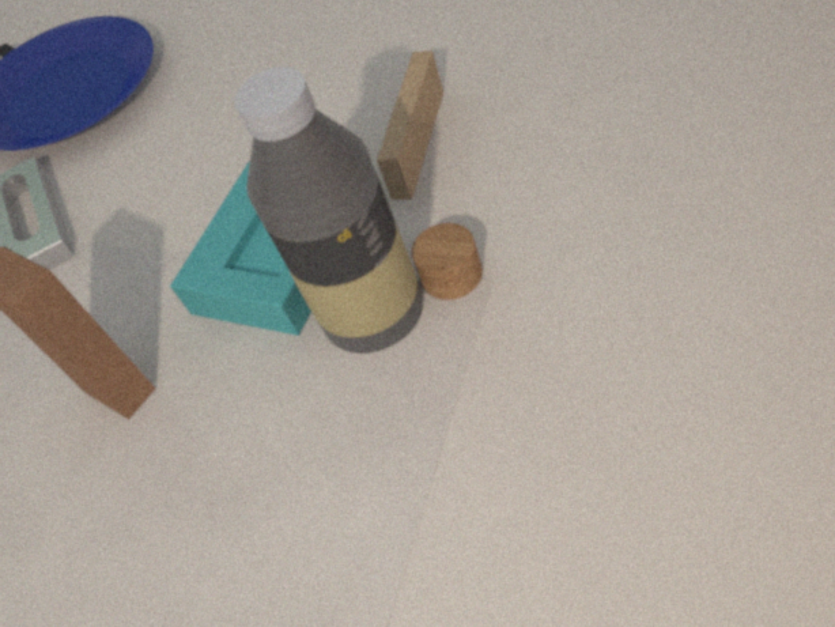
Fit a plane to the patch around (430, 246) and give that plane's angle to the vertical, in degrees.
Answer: Approx. 90°
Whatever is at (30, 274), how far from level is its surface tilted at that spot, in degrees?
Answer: Approx. 0°
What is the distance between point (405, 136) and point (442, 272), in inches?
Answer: Approx. 4 in
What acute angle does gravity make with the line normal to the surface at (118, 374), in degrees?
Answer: Approx. 90°
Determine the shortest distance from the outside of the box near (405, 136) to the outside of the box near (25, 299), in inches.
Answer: Approx. 7 in
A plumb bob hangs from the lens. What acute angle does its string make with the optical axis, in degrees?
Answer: Approx. 39°
